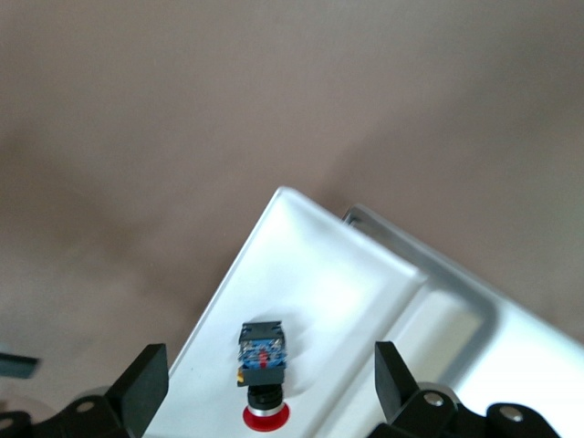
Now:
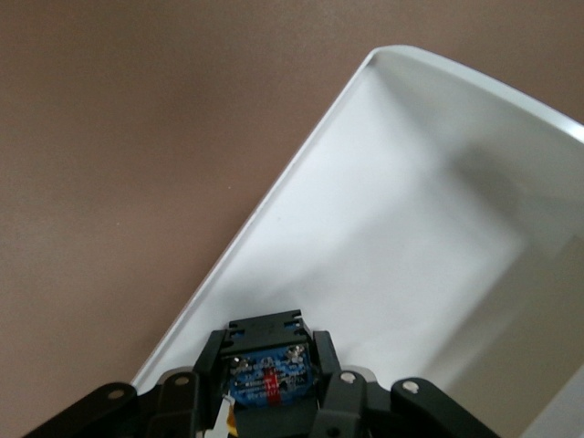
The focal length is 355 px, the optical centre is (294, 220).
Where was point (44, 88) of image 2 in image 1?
[93, 182]
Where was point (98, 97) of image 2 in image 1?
[128, 184]
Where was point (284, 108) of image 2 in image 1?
[254, 178]
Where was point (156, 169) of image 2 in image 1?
[171, 227]
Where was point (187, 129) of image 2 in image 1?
[189, 199]
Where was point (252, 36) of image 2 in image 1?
[227, 132]
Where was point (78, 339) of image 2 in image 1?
[129, 344]
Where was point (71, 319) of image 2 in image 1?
[124, 331]
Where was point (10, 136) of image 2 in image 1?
[75, 215]
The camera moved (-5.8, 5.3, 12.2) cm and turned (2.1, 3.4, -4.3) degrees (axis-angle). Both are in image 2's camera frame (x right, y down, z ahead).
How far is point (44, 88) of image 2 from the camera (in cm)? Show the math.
In image 1: (93, 182)
Lens distortion: small
With the camera's turn undone = (93, 182) rotated by (-2.1, -3.4, 4.3) degrees = (68, 178)
Shift in y = 178 - 88 = 90 px
Pixels from centre = 178 - 220 = -42 px
Depth = (focal length * move down - pixels from centre * move ahead) / shift = (355 * 5.3 - (-42) * 12.2) / 90 = (1881.5 - (-512.4)) / 90 = 2393.9 / 90 = 26.6 cm
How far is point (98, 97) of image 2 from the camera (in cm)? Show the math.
In image 1: (128, 184)
Lens distortion: small
With the camera's turn undone = (128, 184) rotated by (-2.1, -3.4, 4.3) degrees = (105, 183)
Shift in y = 183 - 97 = 86 px
Pixels from centre = 183 - 220 = -37 px
Depth = (focal length * move down - pixels from centre * move ahead) / shift = (355 * 5.3 - (-37) * 12.2) / 86 = (1881.5 - (-451.4)) / 86 = 2332.9 / 86 = 27.1 cm
